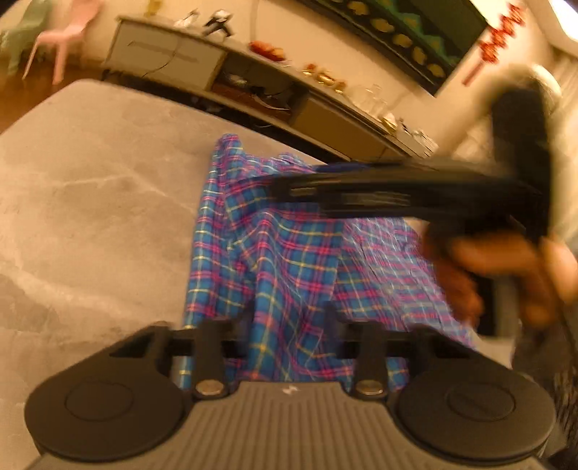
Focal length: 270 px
Please report the distance between the lens and the grey marbled table at (90, 202).
18 cm
Tell me the distance from the viewpoint to the long low grey cabinet at (252, 83).
134 cm
Measure the straight-line distance from the grey marbled table at (90, 202) to the long low grey cabinet at (252, 83).
145 cm
